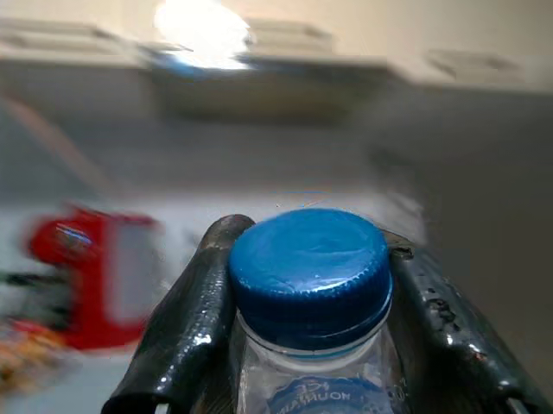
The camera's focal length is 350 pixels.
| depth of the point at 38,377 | 45 centimetres |
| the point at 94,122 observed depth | 91 centimetres |
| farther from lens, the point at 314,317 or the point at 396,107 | The point at 396,107 |
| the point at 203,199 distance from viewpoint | 94 centimetres |
